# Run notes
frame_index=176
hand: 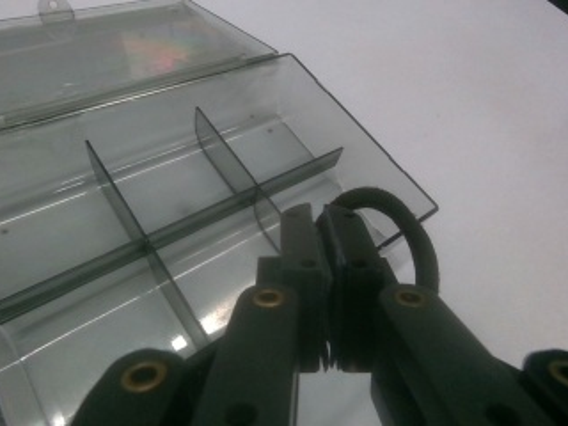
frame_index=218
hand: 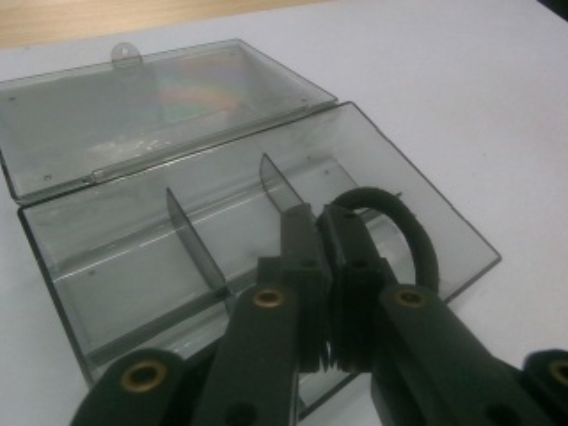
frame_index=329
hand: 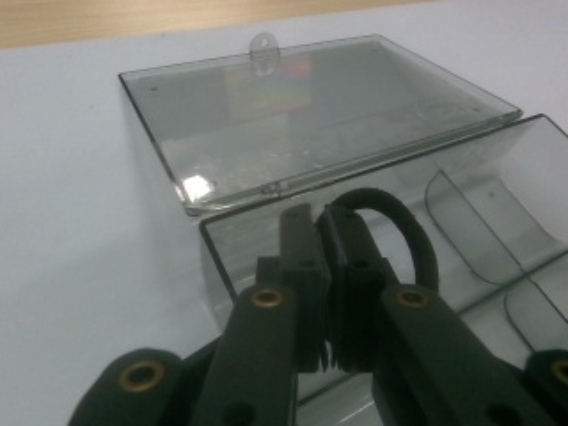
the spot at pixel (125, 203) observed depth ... 17.2cm.
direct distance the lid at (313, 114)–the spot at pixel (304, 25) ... 9.0cm.
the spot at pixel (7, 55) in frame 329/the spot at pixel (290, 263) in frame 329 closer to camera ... The spot at pixel (290, 263) in frame 329.
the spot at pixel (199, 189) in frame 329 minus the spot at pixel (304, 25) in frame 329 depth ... -9.1cm.
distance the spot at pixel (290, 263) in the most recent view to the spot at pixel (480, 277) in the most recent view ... 13.9cm.
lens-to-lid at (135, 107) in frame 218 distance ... 24.7cm.
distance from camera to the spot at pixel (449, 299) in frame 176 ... 21.4cm.
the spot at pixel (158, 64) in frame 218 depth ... 27.5cm.
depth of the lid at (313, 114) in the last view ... 22.4cm.
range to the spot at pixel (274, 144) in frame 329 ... 20.5cm.
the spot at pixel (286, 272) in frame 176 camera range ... 8.0cm.
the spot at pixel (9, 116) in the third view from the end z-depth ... 15.4cm.
